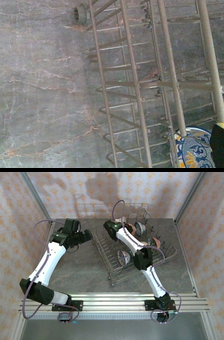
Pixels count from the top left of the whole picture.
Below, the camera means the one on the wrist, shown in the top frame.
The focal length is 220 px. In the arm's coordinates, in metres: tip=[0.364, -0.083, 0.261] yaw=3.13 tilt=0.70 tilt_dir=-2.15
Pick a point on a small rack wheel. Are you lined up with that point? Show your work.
Small rack wheel: pixel (81, 14)
Spot straight below the gripper: (35, 99)
Gap right in the picture: about 0.060 m
Gap up in the picture: about 0.124 m
Picture right, in the arm's axes = (cos(yaw), sin(yaw)) = (cos(3.13), sin(3.13)) = (-1.000, 0.012)
Picture up, in the arm's axes = (-sin(yaw), cos(yaw)) = (-0.012, -1.000)
Move = gap right * picture right + gap up * picture up = 0.060 * (-1.000, 0.012) + 0.124 * (-0.012, -1.000) = (-0.061, -0.123) m
New position = tip + move = (0.364, -0.083) + (-0.061, -0.123) = (0.303, -0.206) m
Distance to move = sqrt((-0.061)^2 + (-0.123)^2) = 0.137 m
Lined up (within 0.02 m)? 0.137 >= 0.02, so no
